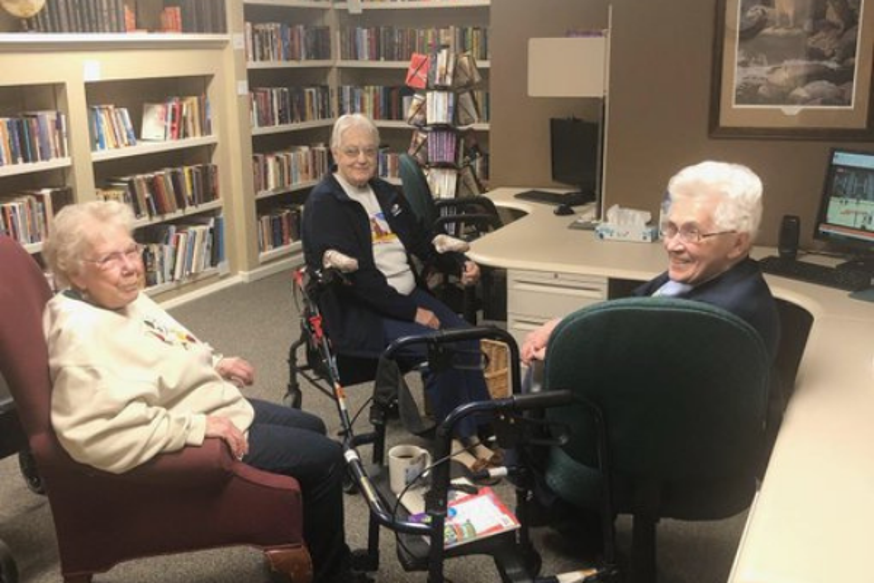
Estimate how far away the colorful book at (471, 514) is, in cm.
199.5
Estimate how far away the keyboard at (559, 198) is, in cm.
427.3
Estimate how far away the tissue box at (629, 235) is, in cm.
330.5
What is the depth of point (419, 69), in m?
5.141
